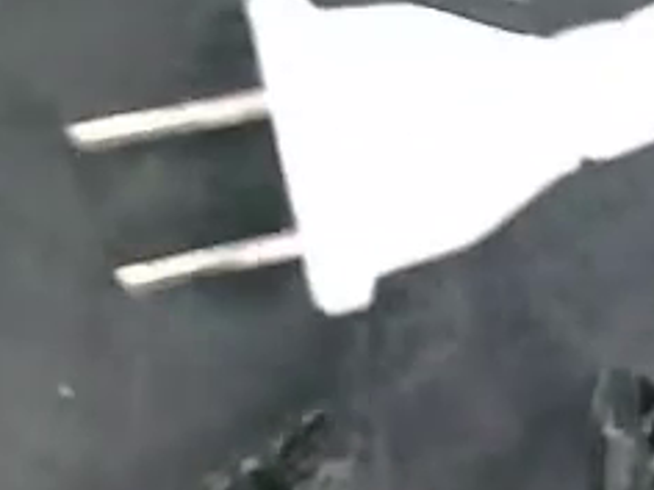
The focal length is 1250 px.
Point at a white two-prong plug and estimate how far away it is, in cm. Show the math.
Location: (425, 123)
Endpoints: (344, 8), (474, 240)
Size in pixels = sqrt((474 - 344)**2 + (240 - 8)**2) = 266 px
Real size ~ 2.3 cm
Depth = focal length * real size / size in pixels = 1250 * 2.3 / 266 = 10.8 cm
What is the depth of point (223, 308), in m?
0.110
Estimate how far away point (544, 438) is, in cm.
12.7
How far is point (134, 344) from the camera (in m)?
0.109
